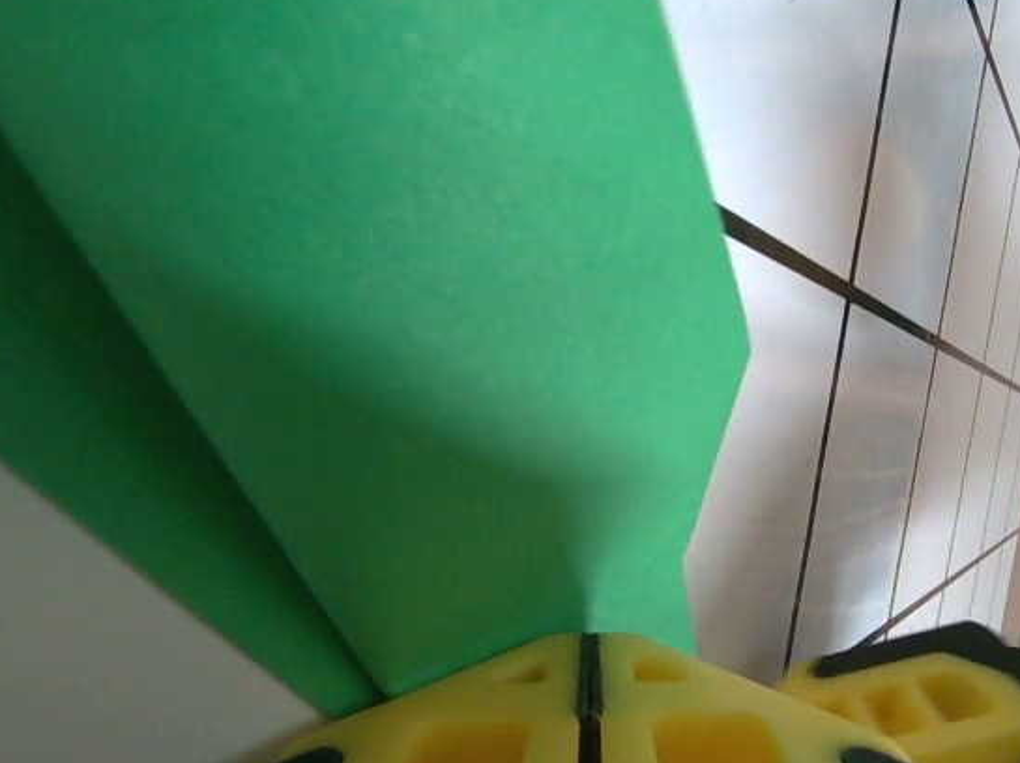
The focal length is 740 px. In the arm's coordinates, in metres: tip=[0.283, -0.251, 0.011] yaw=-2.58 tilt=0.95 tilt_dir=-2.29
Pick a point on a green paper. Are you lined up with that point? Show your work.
Green paper: at (85, 419)
Spot straight below the gripper: (545, 647)
Error right in the picture ≈ -0.049 m
Error up in the picture ≈ 0.040 m
Picture right, in the arm's axes = (cos(yaw), sin(yaw)) = (cos(-2.58), sin(-2.58)) = (-0.846, -0.533)
Picture up, in the arm's axes = (-sin(yaw), cos(yaw)) = (0.533, -0.846)
Move = error right × picture right + error up × picture up = -0.049 × (-0.846, -0.533) + 0.040 × (0.533, -0.846) = (0.063, -0.008) m
New position = tip + move = (0.283, -0.251) + (0.063, -0.008) = (0.346, -0.259) m
Distance to move = √(0.063² + (-0.008)²) = 0.064 m
Lined up (within 0.02 m)? 0.064 ≥ 0.02, so no
